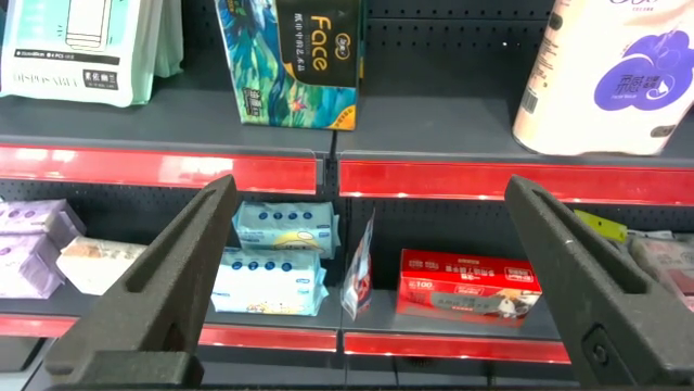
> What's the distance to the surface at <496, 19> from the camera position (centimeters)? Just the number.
55.5
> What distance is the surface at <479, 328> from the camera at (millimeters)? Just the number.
674
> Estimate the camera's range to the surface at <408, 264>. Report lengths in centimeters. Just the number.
64.2
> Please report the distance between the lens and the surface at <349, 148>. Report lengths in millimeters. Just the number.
400
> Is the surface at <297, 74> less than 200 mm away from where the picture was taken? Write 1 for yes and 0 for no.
0
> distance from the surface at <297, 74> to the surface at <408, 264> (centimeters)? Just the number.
39.4
